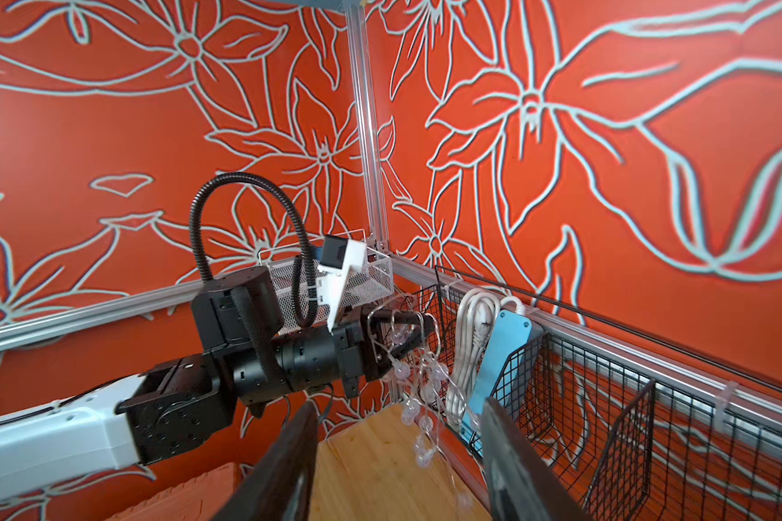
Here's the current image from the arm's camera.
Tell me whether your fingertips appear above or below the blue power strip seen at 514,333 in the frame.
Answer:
below
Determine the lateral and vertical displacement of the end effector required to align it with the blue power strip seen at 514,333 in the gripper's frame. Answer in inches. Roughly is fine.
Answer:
6 inches to the right, then 7 inches down
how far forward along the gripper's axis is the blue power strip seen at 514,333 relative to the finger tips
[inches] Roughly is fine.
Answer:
9 inches
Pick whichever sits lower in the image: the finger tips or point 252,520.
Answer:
point 252,520
